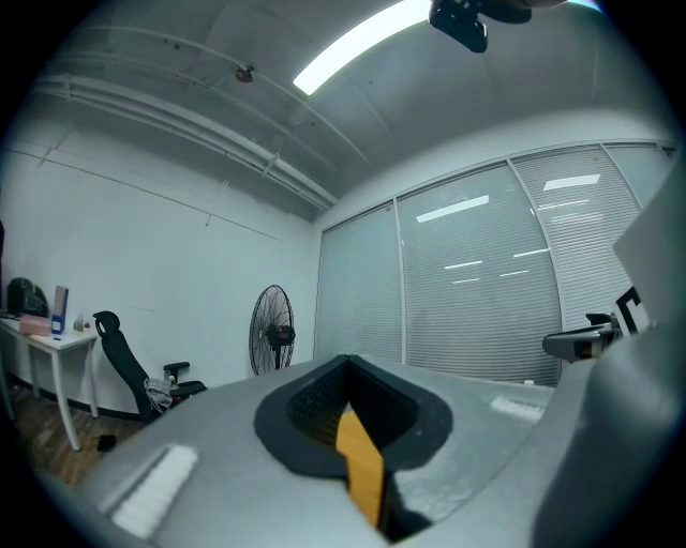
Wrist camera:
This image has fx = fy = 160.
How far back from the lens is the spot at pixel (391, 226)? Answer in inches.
around 55.1in
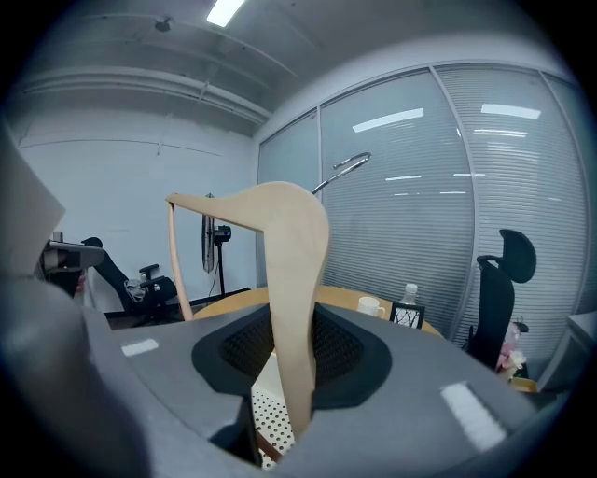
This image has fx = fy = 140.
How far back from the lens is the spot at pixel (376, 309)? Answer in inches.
around 18.2in
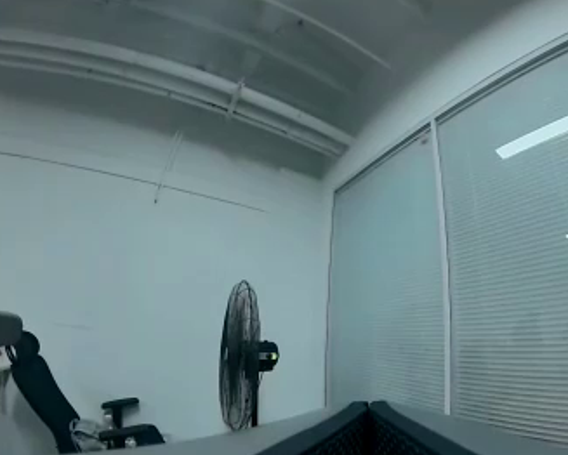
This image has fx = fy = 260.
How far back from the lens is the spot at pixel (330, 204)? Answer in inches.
around 84.0in
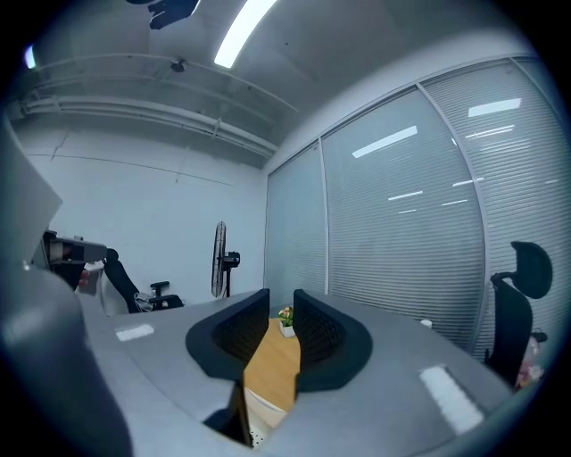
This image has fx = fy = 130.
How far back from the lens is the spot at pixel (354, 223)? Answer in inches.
around 36.4in
